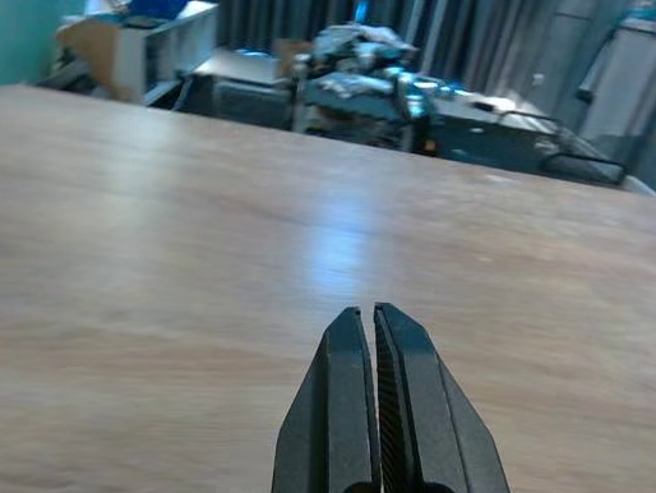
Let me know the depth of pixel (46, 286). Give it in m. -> 0.294 metres
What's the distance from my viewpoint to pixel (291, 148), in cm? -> 59.0 centimetres
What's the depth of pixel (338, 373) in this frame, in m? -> 0.081 metres
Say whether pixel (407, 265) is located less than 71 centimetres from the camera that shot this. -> Yes
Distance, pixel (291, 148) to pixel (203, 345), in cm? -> 35.7 centimetres
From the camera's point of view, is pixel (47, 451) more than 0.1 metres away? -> Yes
